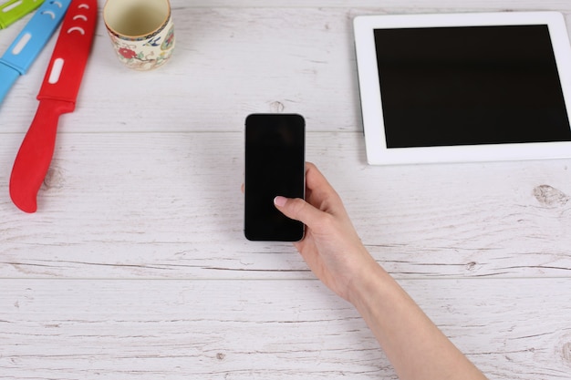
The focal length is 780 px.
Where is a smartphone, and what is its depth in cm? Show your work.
Location: (273, 174)
Edges: (269, 241), (276, 114)
Apparent size = √((276 − 269)² + (241 − 114)²) = 127 px
True size ≈ 12.6 cm
Depth = focal length × true size ÷ apparent size = 780 × 12.6 ÷ 127 = 77.4 cm
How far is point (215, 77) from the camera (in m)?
0.860
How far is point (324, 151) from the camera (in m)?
0.834
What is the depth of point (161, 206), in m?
0.810
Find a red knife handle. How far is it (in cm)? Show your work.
Location: (36, 154)
Edges: (18, 208), (55, 100)
Apparent size = √((55 − 18)² + (208 − 100)²) = 114 px
True size ≈ 11.6 cm
Depth = focal length × true size ÷ apparent size = 780 × 11.6 ÷ 114 = 79.4 cm
